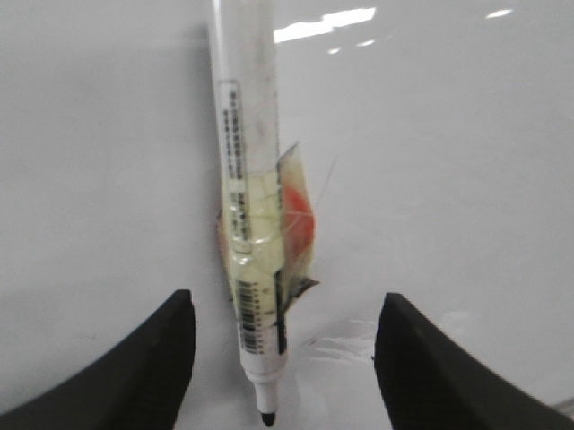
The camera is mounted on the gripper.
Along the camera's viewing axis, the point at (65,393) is 6.9cm out.
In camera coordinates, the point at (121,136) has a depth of 12.3cm.
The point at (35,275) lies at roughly 13.0cm from the camera.
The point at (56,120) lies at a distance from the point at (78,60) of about 1.7cm.
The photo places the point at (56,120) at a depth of 11.9cm.
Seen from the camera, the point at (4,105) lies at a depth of 11.5cm.
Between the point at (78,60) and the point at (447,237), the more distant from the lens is the point at (447,237).
